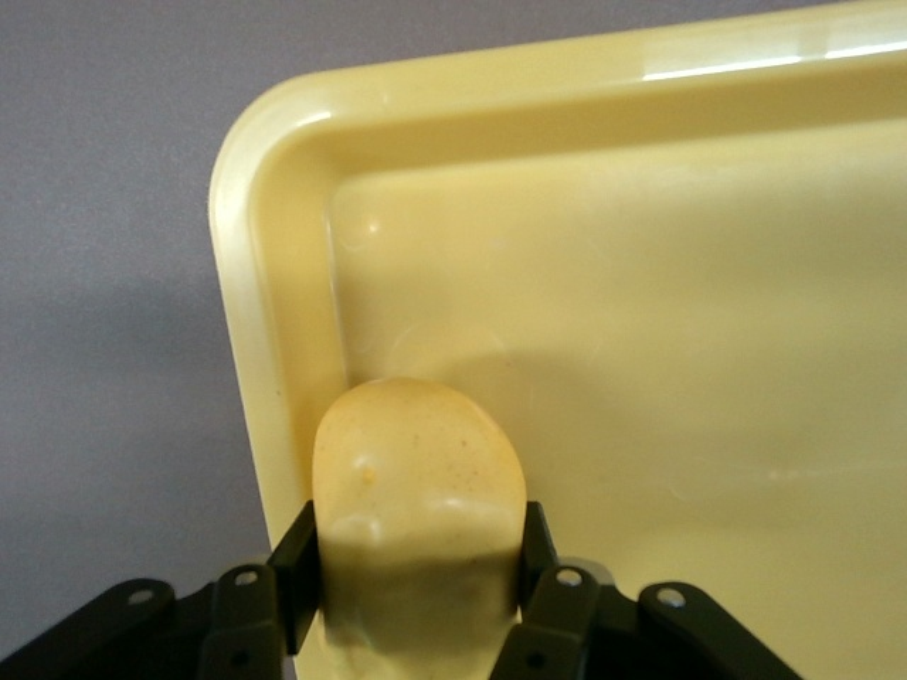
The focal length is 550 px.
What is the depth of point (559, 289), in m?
0.183
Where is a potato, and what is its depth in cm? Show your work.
Position in the image: (415, 496)
Edges: (316, 529), (523, 529)
Span in pixels = 523 - 316 = 207 px
Real span ~ 4.8 cm
Depth = focal length * real span / span in pixels = 550 * 4.8 / 207 = 12.8 cm
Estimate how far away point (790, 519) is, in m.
0.192
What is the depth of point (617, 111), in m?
0.149
